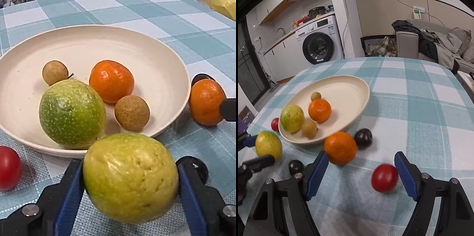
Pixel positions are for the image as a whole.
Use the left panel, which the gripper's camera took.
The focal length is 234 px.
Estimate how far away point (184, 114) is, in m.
0.228
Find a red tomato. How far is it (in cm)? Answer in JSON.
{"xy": [1, 172], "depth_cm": 13.9}
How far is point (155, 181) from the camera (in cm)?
9.8
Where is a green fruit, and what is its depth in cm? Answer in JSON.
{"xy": [73, 113], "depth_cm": 15.5}
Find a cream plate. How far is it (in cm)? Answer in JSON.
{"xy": [4, 78], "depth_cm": 23.1}
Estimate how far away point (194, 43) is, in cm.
34.5
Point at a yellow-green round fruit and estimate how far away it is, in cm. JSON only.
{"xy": [131, 178], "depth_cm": 9.7}
